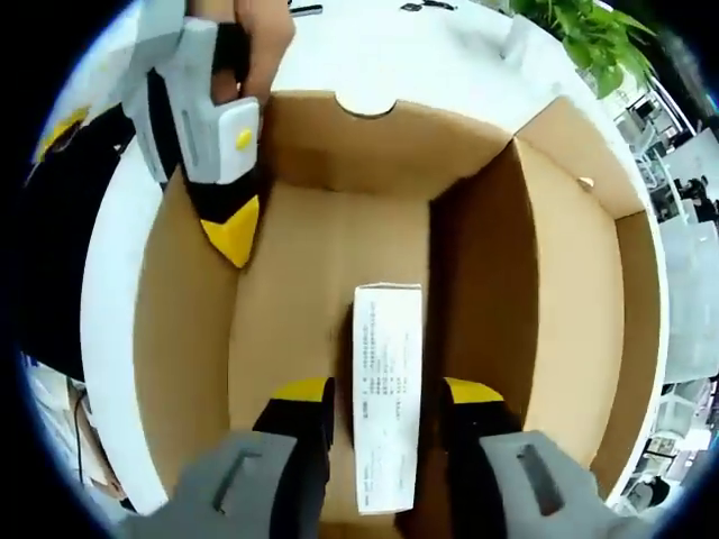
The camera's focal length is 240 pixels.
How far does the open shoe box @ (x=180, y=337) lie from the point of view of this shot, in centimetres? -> It's roughly 8.8 centimetres from the lens.
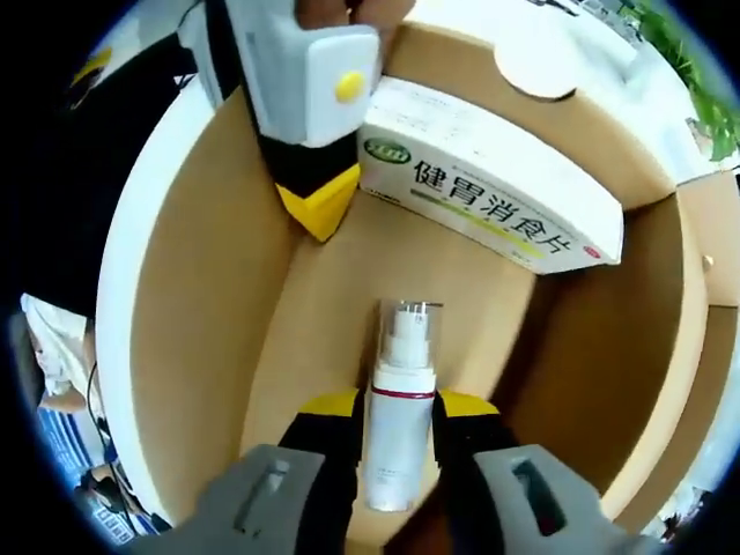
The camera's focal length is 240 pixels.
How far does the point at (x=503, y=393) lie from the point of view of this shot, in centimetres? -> It's roughly 12.0 centimetres from the lens.
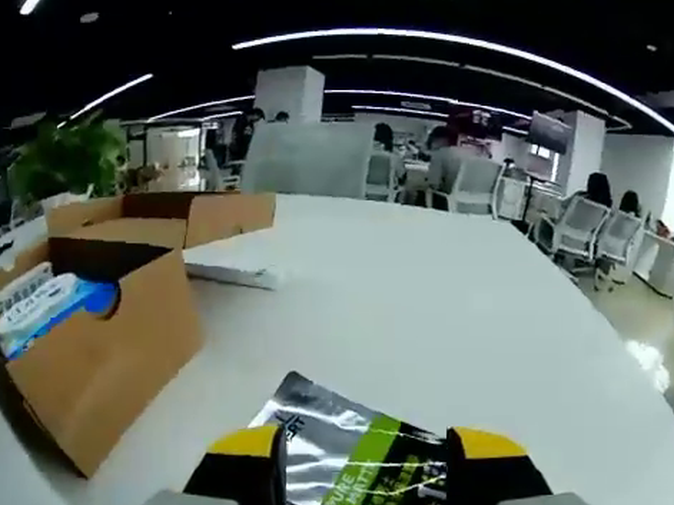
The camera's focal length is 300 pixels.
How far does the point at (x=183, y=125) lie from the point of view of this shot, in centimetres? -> It's roughly 496.8 centimetres from the lens.
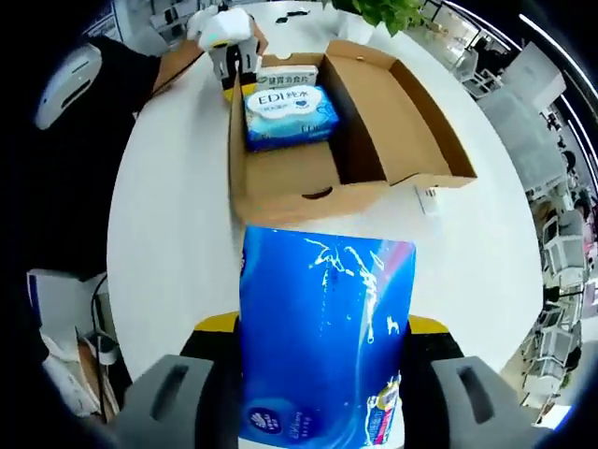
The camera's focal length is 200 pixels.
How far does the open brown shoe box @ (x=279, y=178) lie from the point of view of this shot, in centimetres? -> It's roughly 27.0 centimetres from the lens.
